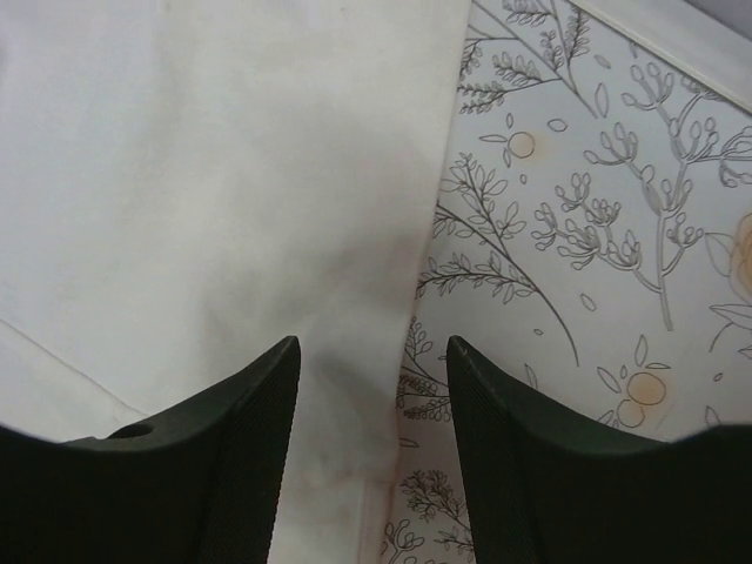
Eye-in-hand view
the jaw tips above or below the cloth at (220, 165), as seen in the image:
Below.
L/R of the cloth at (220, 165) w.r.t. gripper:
Left.
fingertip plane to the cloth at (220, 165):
6.1 cm.
